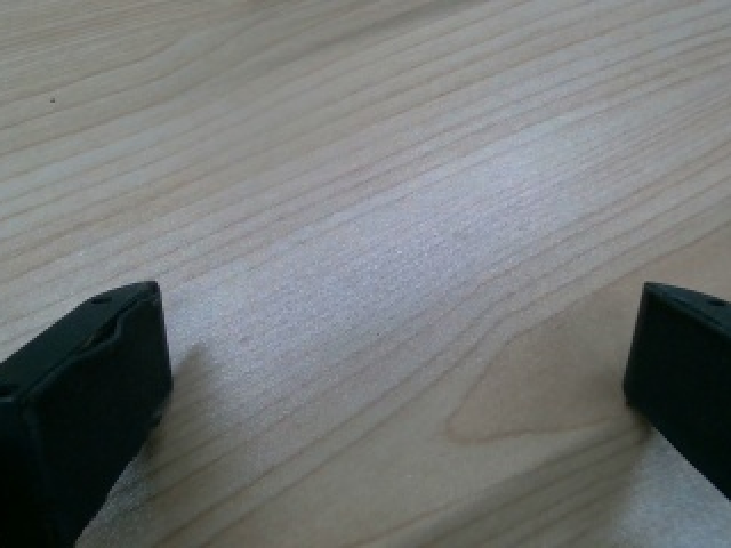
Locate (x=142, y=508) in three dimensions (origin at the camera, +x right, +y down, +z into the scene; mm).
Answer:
(-40, 42, 87)

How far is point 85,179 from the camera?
11.9 cm

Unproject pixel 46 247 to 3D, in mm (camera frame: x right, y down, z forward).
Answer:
(-73, -6, 110)

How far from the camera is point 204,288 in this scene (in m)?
0.107

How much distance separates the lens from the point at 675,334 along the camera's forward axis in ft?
0.258

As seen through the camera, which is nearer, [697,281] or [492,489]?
[492,489]

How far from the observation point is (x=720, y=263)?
11.5 cm

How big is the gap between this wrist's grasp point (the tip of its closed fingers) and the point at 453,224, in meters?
0.024

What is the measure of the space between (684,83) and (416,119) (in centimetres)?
7.7

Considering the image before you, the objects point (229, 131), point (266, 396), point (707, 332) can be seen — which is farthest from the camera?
point (229, 131)

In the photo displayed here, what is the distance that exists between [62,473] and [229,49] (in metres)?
0.121

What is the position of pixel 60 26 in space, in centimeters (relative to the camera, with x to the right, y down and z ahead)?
(-9.1, -7.4, 14.4)

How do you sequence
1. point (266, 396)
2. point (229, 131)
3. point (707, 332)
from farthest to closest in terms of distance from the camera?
point (229, 131)
point (266, 396)
point (707, 332)

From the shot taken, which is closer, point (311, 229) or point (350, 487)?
point (350, 487)

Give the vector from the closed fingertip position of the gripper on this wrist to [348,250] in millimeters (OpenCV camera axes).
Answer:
(-9, -13, -1)

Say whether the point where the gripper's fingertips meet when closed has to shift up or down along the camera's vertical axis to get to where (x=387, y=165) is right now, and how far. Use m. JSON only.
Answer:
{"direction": "up", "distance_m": 0.035}

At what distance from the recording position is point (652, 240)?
0.117m

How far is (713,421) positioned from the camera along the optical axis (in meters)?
0.073

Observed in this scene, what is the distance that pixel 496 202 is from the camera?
12.0 cm

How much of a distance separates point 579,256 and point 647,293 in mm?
32

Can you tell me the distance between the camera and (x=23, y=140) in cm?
12.4

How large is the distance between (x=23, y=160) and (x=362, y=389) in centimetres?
10.2

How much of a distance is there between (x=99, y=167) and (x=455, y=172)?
8.9cm

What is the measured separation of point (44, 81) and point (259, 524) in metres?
0.130

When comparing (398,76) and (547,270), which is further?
(398,76)

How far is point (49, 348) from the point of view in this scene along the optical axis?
64 mm

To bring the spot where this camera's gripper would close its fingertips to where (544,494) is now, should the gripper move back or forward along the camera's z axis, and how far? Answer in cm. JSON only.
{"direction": "back", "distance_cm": 2.2}
